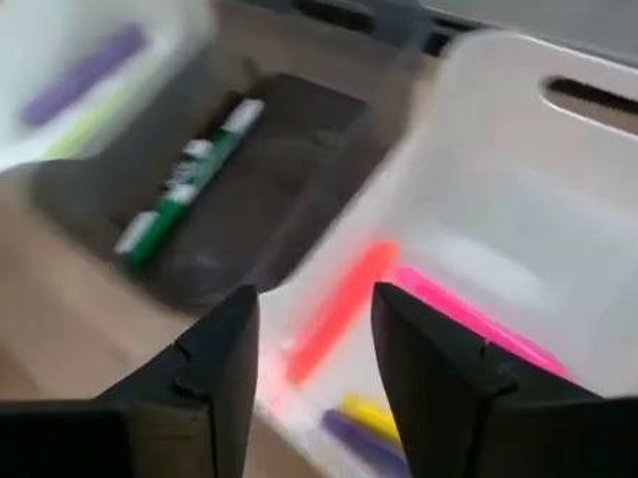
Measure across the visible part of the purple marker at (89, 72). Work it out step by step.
Physical size: about 12.3 cm
Opposite edges: (26, 122), (143, 30)
Size in pixels = sqrt((143 - 26)^2 + (122 - 30)^2) = 149 px
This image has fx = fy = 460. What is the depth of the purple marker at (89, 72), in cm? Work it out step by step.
Distance from the camera = focal length * physical size / size in pixels = 460 * 12.3 / 149 = 38.0 cm
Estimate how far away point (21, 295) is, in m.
0.303
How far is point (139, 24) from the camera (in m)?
0.386
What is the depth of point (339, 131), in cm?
30.2
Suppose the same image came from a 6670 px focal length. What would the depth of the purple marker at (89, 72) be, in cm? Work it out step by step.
Distance from the camera = focal length * physical size / size in pixels = 6670 * 12.3 / 149 = 550.6 cm
